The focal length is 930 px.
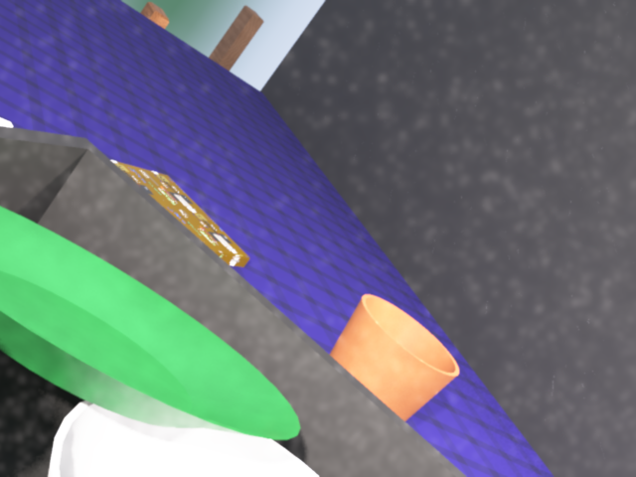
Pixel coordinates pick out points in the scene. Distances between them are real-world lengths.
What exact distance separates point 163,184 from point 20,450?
0.45 metres

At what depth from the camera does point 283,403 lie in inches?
17.10

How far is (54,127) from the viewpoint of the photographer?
79.4 cm

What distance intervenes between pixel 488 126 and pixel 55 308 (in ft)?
2.78

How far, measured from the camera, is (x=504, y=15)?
126.3 centimetres

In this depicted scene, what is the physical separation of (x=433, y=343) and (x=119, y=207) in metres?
0.24

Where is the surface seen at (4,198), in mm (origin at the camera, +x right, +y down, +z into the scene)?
(-172, -22, 512)

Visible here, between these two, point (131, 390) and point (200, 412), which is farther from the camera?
point (200, 412)

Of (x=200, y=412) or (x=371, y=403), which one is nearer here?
(x=200, y=412)

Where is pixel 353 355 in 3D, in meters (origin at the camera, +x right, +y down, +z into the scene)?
(0.023, 0.075, 0.598)

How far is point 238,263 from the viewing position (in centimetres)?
79.3

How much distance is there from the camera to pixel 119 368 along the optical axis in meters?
0.40

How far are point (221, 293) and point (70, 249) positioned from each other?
8.6cm

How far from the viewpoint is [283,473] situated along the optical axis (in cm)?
44.8

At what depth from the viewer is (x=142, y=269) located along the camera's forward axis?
53.7 cm

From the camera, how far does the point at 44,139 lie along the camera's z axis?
51.1 cm

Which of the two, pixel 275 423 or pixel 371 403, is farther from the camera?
pixel 371 403
